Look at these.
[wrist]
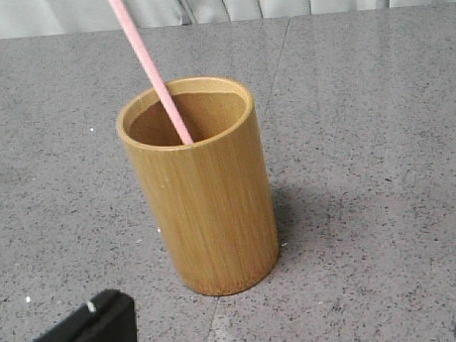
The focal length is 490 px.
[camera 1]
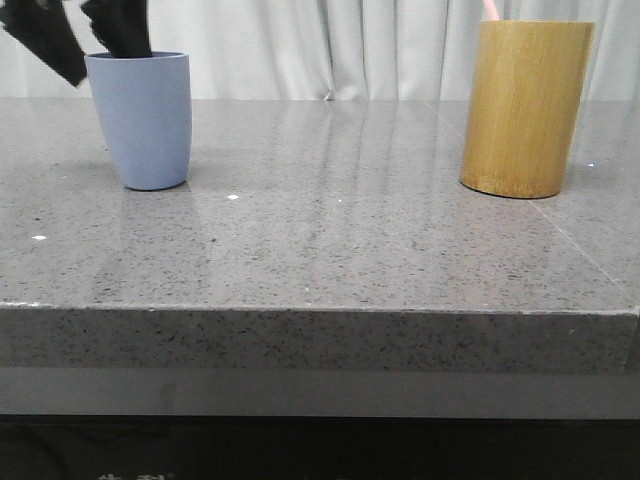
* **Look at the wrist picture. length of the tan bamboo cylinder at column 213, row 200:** 14.9 centimeters
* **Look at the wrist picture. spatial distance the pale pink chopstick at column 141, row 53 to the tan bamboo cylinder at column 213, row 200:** 10.3 centimeters
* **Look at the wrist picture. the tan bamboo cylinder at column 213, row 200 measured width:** 7.4 centimeters
